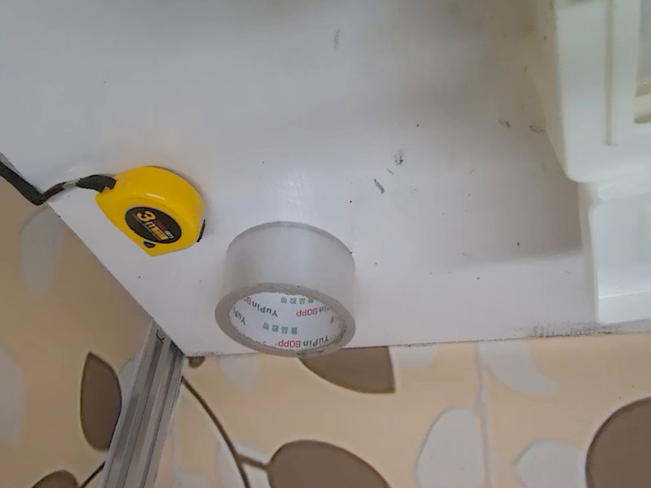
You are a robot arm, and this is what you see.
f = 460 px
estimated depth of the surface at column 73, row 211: 34.2 centimetres.
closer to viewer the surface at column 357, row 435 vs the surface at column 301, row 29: The surface at column 301, row 29.
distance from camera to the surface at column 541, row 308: 39.6 centimetres.
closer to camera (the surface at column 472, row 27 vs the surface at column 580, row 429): The surface at column 472, row 27.
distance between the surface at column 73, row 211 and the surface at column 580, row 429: 44.0 centimetres.
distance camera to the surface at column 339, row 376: 50.2 centimetres.
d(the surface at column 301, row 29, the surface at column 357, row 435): 37.3 centimetres.
